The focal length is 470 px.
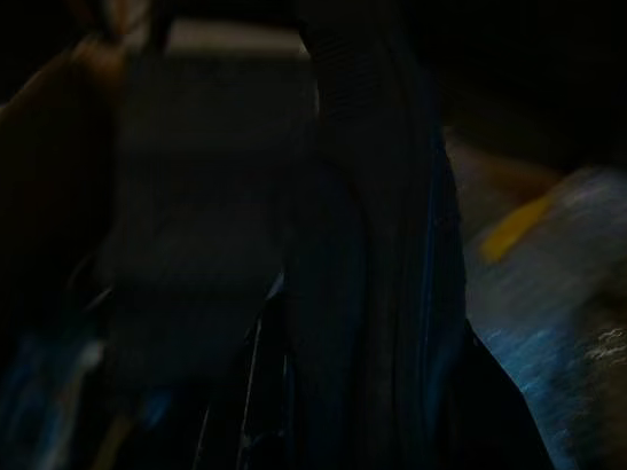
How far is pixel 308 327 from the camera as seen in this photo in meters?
0.074

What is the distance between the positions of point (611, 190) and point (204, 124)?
261mm

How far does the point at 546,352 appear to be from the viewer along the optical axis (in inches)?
11.09

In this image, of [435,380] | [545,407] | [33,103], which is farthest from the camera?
[33,103]

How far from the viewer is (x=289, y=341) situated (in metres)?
0.075

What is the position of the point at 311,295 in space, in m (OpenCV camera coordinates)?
(0.000, 0.010, 0.075)

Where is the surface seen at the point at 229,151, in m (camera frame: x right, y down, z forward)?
(-0.056, -0.056, 0.315)

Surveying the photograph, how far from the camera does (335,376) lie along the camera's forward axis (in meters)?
0.070

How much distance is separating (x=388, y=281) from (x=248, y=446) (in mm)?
30

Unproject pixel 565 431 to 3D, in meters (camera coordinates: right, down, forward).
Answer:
(0.145, 0.113, 0.267)

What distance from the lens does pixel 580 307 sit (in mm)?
296

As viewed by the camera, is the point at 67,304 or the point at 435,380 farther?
the point at 67,304

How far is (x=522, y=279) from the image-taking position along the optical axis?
0.972ft

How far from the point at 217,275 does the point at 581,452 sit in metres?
0.236

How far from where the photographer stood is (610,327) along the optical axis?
29.3 centimetres

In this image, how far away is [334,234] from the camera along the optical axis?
0.077 metres

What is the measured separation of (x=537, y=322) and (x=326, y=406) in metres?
0.259

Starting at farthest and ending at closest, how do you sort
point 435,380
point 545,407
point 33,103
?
point 33,103
point 545,407
point 435,380

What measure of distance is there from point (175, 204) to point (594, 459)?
0.292 metres

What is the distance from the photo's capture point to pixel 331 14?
0.097m

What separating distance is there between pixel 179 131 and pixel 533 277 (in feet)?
0.832

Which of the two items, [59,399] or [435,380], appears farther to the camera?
[59,399]

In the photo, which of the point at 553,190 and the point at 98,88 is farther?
the point at 98,88
